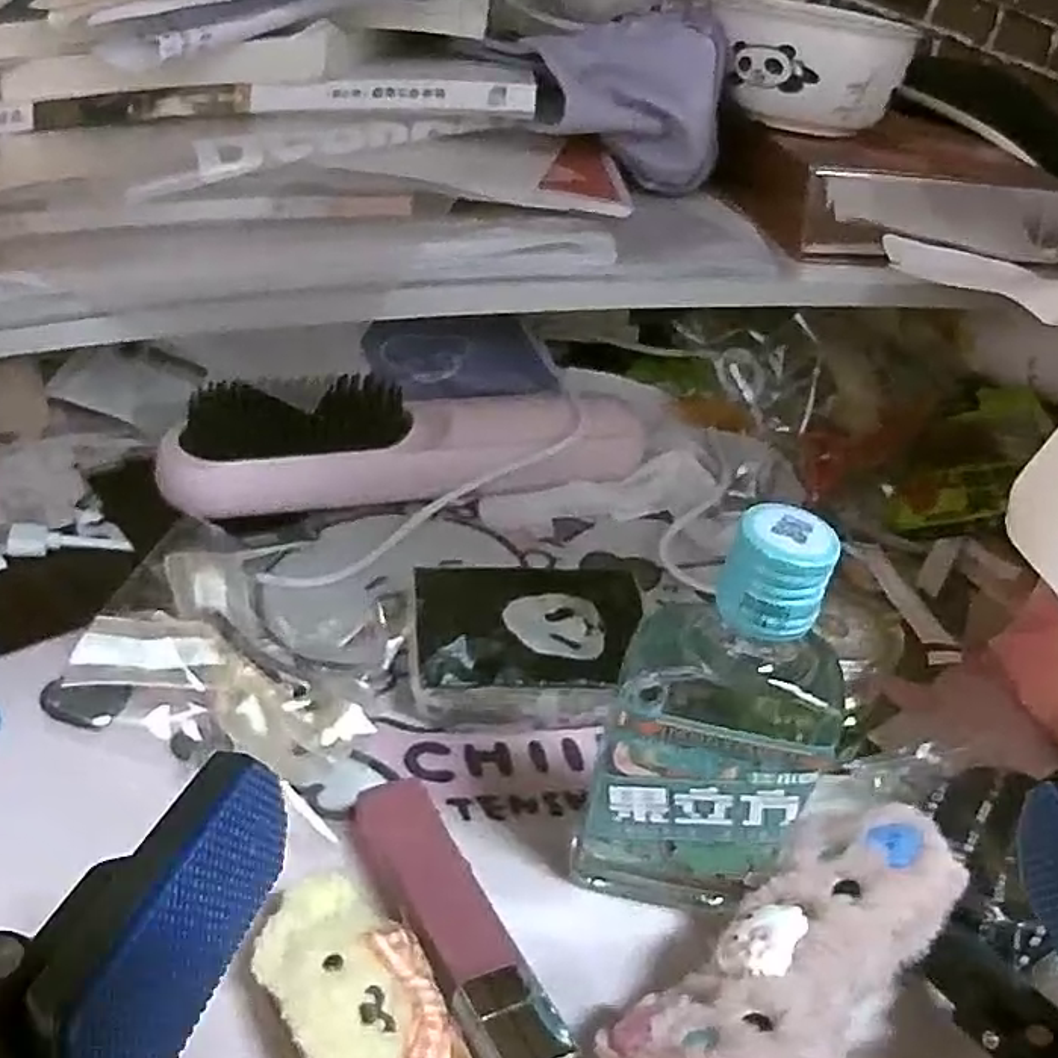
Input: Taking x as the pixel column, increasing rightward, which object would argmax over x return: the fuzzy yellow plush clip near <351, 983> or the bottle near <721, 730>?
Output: The bottle.
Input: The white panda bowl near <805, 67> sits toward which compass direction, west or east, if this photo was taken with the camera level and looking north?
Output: East.
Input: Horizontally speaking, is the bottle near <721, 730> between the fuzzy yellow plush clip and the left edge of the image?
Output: No.
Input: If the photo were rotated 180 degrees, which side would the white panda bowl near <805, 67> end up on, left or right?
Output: Left.
